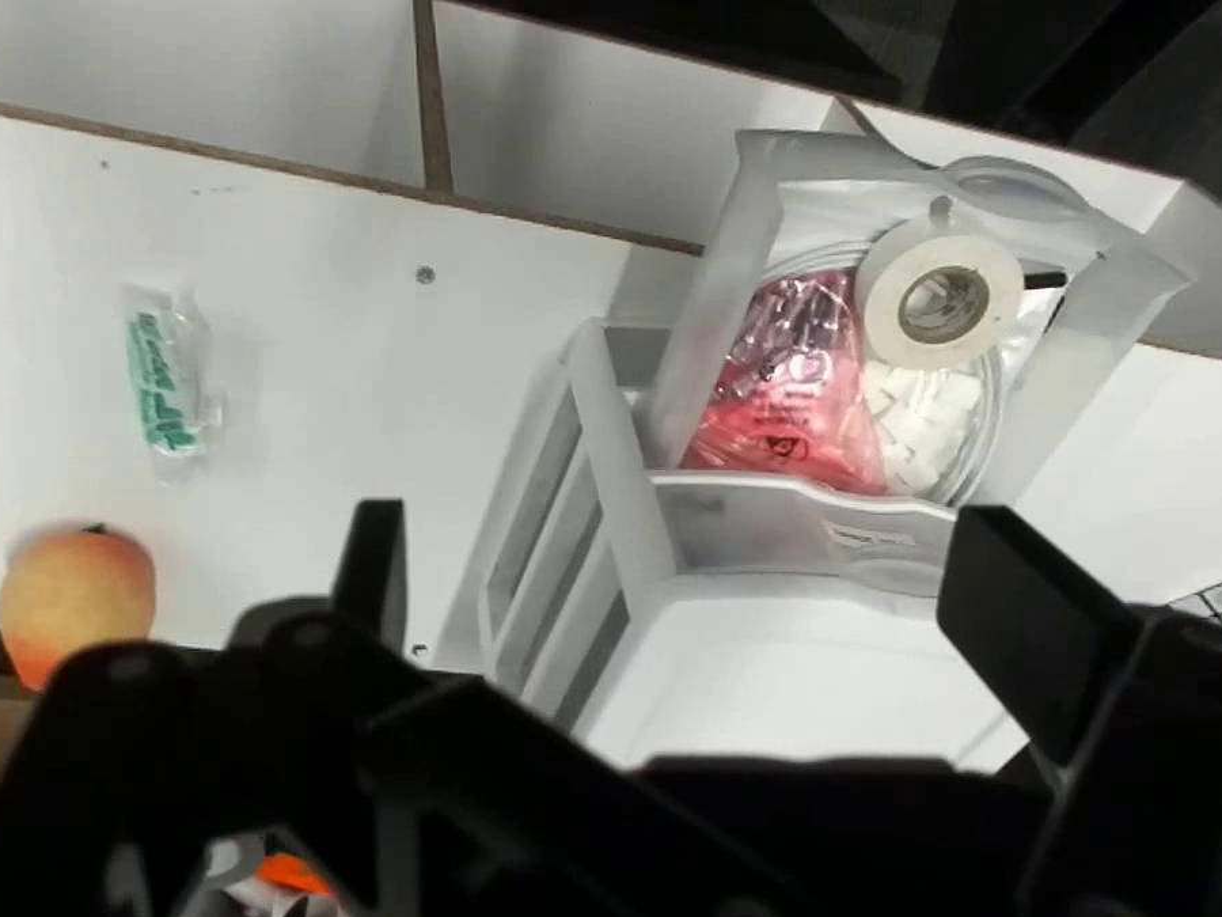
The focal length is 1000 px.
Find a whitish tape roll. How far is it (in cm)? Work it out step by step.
Position in the image: (942, 276)
Endpoints: (892, 365), (974, 234)
Span in the image = √((974 − 892)² + (365 − 234)²) = 155 px
Actual span ≈ 5.3 cm
Distance from the camera = focal length × actual span / span in the image = 1000 × 5.3 / 155 = 34.2 cm
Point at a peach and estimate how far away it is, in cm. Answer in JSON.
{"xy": [79, 579], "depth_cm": 48.1}
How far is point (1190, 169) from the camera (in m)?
1.28
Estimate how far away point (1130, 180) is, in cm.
75.9
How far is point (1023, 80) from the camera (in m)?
1.02
